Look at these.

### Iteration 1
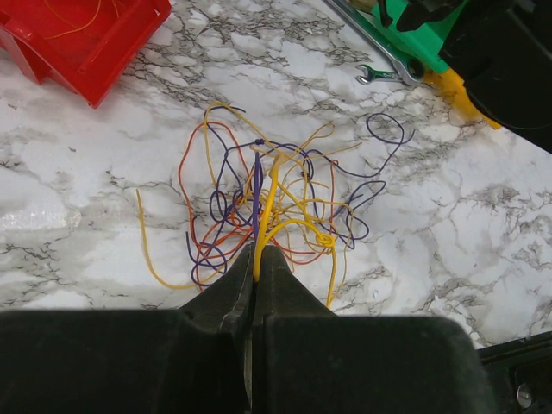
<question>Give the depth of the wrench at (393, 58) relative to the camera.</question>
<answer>Looks like 42.7 centimetres.</answer>
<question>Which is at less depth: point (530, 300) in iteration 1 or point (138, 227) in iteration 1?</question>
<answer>That would be point (138, 227) in iteration 1.</answer>
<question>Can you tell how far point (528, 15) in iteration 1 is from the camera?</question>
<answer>Depth: 11.9 centimetres.</answer>

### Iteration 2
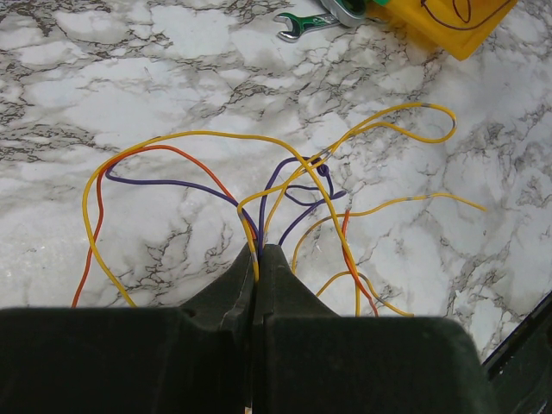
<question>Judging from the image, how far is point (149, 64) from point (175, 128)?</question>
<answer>It's about 4.7 centimetres.</answer>
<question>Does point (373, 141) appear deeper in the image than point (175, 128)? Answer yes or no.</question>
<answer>yes</answer>

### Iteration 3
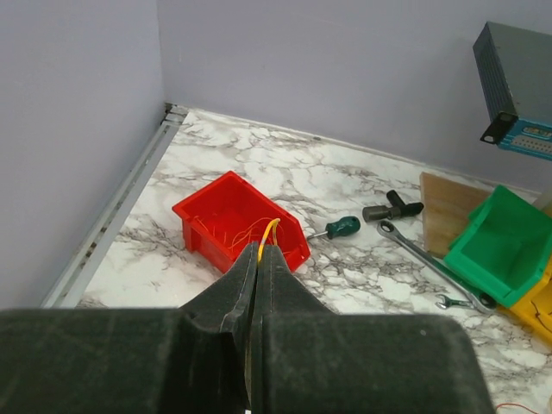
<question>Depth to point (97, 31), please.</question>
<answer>Its depth is about 46.7 centimetres.</answer>
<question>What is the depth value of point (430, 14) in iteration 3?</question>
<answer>That's 57.0 centimetres.</answer>
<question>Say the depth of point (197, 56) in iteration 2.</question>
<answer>Around 24.4 centimetres.</answer>

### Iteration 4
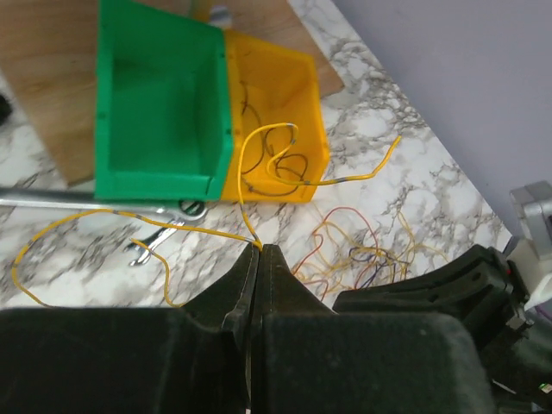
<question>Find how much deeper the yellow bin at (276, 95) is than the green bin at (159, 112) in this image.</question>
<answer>That's about 7.4 centimetres.</answer>

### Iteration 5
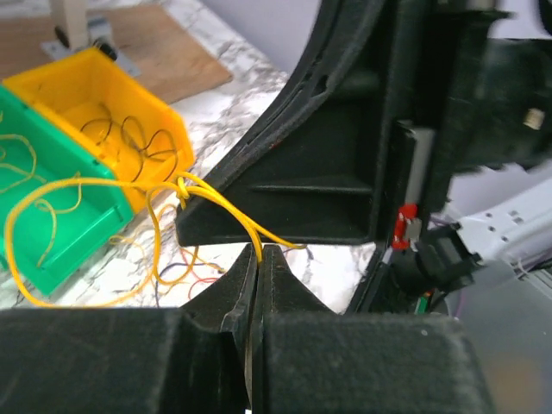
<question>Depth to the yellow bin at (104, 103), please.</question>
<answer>It's about 46.1 centimetres away.</answer>
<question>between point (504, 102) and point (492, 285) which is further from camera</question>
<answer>Point (492, 285) lies farther out.</answer>

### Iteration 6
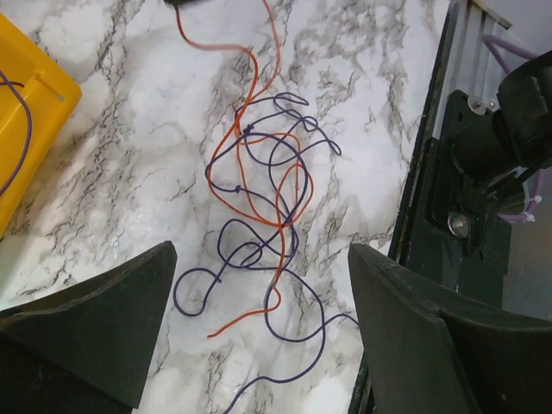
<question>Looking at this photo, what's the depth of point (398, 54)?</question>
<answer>42.1 centimetres, roughly.</answer>
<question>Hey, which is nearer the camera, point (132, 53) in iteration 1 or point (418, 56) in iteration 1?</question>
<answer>Point (132, 53) in iteration 1 is the nearer one.</answer>
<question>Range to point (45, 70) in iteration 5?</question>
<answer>Around 37.0 centimetres.</answer>
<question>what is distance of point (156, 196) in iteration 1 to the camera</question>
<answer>30.6 centimetres, roughly.</answer>
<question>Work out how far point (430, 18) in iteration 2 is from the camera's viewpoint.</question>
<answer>Its depth is about 32.1 centimetres.</answer>
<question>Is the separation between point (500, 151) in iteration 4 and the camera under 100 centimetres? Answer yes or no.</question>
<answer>yes</answer>
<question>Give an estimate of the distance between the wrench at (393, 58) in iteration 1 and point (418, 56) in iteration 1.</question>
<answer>Around 3.0 centimetres, point to point.</answer>
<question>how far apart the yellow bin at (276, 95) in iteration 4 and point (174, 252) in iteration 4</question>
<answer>Looks like 24.9 centimetres.</answer>
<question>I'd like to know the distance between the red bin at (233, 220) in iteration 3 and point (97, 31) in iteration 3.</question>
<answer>Straight line: 33.7 centimetres.</answer>
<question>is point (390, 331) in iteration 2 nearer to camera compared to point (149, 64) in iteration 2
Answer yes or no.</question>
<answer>yes</answer>
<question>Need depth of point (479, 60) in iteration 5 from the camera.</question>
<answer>10.4 centimetres, roughly.</answer>
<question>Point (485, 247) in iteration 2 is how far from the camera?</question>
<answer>35.9 centimetres, roughly.</answer>
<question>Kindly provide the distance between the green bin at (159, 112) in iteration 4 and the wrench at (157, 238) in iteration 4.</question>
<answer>My estimate is 14.5 centimetres.</answer>
